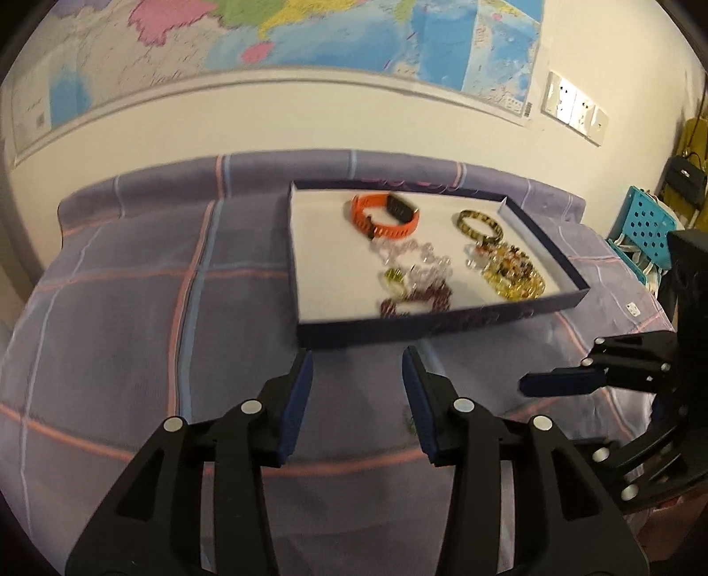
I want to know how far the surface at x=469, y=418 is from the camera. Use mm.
69 mm

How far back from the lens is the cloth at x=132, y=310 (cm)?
15.6 cm

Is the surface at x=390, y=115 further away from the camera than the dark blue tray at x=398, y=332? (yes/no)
yes

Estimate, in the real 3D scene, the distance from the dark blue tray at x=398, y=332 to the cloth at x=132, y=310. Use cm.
20.0 cm

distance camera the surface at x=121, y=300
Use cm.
16.0 cm

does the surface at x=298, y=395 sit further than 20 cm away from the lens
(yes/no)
no

